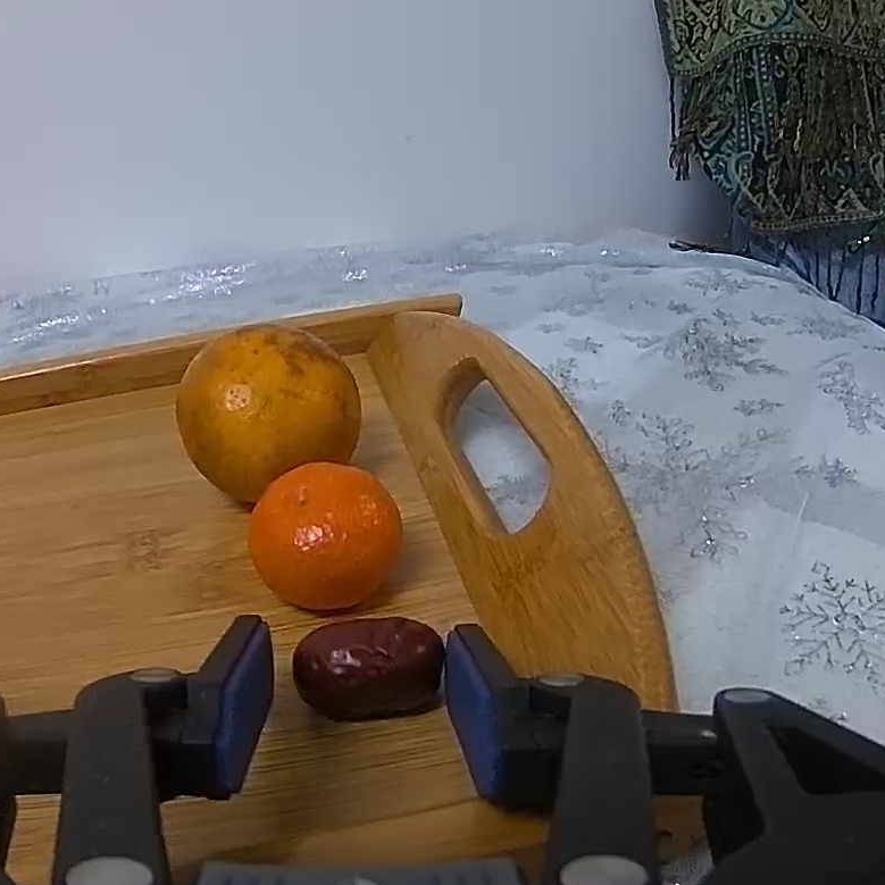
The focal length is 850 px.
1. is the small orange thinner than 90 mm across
yep
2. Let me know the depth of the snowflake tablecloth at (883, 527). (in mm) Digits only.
216
